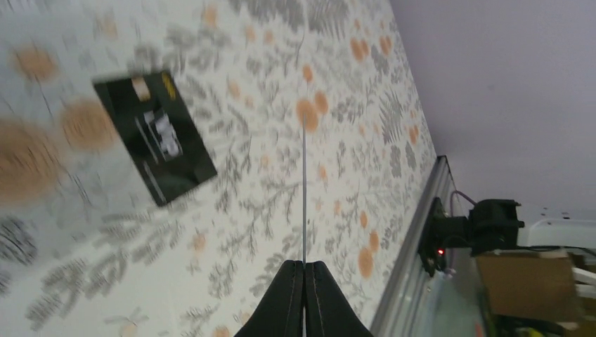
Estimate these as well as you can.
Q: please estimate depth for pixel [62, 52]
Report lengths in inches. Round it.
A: 6
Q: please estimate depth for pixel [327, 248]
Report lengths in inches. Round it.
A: 13
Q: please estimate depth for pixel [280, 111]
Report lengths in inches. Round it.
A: 12
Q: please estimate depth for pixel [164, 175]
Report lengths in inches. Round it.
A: 8
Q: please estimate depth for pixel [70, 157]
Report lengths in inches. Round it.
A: 6
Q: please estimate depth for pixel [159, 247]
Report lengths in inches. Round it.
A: 7
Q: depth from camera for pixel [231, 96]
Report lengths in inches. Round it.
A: 10
